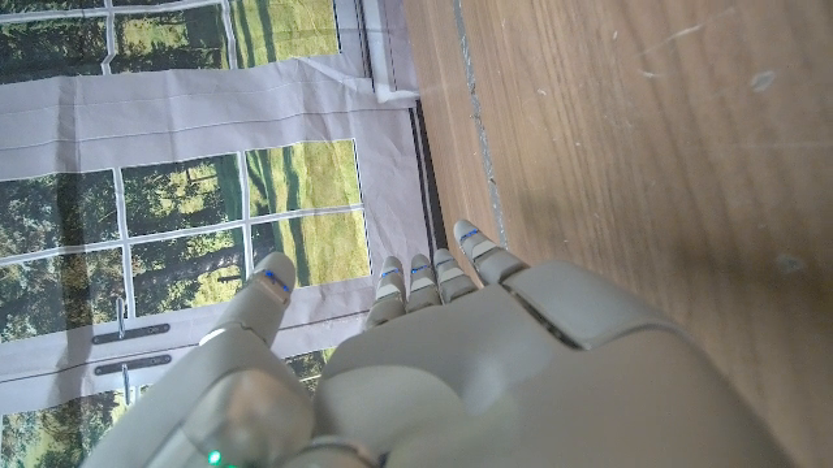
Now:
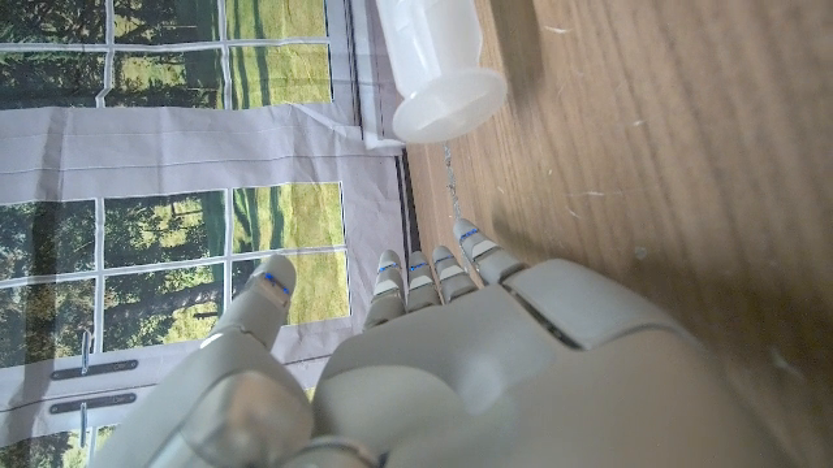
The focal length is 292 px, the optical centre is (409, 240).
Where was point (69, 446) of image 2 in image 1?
[116, 404]
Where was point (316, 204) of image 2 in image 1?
[331, 163]
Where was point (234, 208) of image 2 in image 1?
[248, 171]
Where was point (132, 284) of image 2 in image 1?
[156, 251]
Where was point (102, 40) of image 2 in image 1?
[100, 4]
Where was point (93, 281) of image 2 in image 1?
[119, 250]
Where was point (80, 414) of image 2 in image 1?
[122, 374]
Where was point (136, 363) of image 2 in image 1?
[168, 326]
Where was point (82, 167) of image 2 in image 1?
[96, 136]
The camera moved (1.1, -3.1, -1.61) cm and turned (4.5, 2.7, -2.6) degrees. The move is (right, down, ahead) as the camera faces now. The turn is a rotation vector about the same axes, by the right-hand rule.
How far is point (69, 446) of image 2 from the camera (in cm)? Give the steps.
In image 1: (116, 404)
Lens distortion: small, but non-square pixels can throw off triangulation
Depth ≈ 42.7 cm
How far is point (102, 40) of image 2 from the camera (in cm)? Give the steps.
In image 1: (100, 4)
Lens distortion: small, but non-square pixels can throw off triangulation
Depth ≈ 52.9 cm
